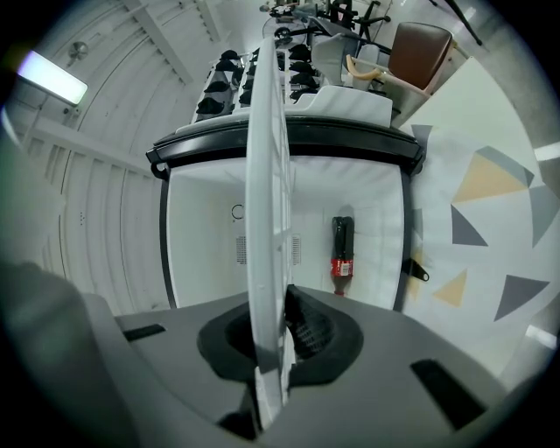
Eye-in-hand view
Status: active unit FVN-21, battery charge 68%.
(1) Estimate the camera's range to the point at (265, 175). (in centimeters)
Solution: 5.9 centimeters
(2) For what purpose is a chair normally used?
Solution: Sitting on.
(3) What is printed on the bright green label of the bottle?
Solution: The label on the bottle is red, not green.
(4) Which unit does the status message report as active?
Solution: The status message reports unit FVN-21 as active.
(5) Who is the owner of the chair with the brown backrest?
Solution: The photo cannot show that.
